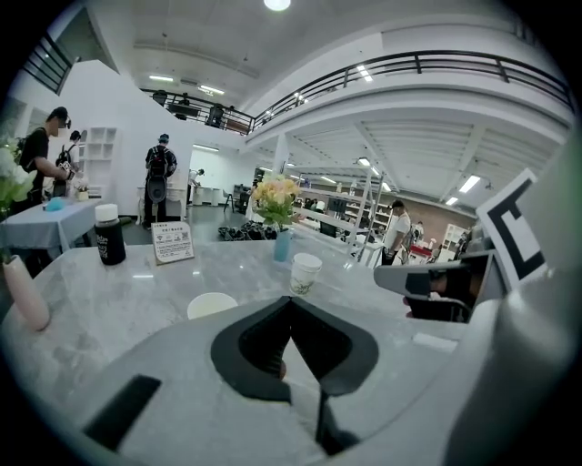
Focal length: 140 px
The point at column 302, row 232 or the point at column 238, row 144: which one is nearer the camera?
the point at column 302, row 232
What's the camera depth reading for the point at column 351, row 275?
1.7 feet
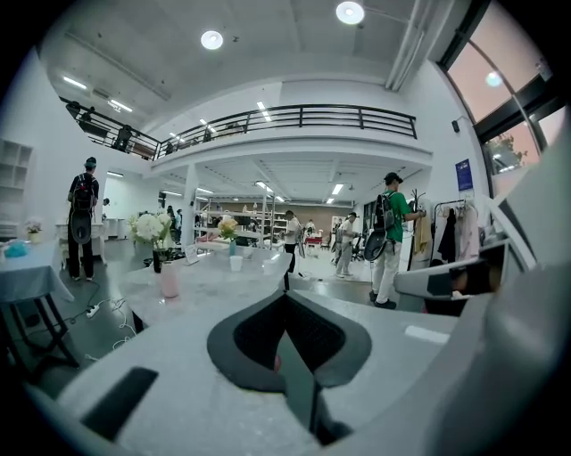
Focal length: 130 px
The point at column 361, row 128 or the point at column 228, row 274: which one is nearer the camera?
the point at column 228, row 274
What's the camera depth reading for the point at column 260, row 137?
7.9 feet
